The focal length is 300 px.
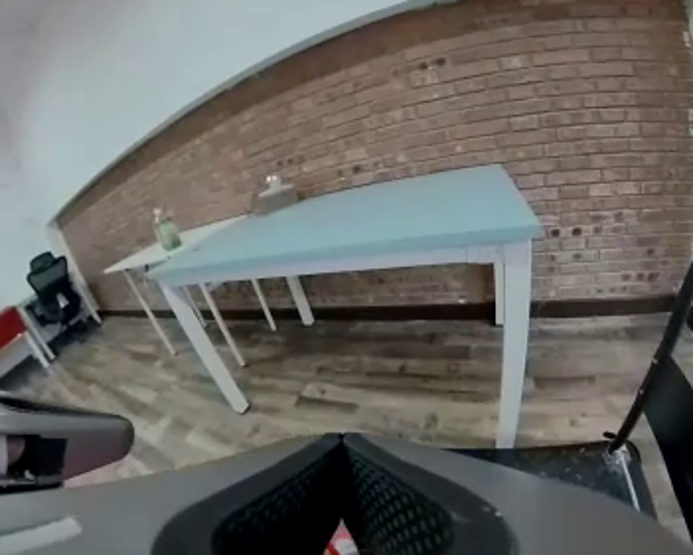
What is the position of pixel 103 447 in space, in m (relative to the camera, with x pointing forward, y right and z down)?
(0.122, -0.135, 0.093)

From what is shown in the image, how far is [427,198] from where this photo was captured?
81.7cm

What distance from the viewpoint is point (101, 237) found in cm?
248.2

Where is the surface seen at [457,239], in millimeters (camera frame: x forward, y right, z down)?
(527, 203, -70)

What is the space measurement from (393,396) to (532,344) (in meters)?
0.655

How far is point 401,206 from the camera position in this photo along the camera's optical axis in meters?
0.798

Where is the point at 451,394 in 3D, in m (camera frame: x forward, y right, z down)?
(1.072, 0.410, 0.452)

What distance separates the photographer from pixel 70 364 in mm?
2209

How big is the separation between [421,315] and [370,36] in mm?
1332

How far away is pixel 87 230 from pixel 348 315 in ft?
9.761

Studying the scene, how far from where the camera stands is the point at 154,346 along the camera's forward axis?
2.095 m

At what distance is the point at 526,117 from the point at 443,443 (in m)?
1.241

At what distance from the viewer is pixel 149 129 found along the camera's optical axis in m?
1.534

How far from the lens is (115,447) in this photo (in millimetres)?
128

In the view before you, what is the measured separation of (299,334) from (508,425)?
1274 mm

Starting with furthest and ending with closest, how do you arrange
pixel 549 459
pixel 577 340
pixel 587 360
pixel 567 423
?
pixel 577 340
pixel 587 360
pixel 567 423
pixel 549 459

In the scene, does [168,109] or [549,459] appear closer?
[549,459]

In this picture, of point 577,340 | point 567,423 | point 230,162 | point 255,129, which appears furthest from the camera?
point 230,162

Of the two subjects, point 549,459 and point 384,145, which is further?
point 384,145

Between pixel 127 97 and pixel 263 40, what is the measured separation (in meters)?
1.116

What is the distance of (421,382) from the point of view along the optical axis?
3.852ft

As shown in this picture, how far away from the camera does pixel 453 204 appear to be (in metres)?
0.694

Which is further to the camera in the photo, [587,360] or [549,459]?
[587,360]
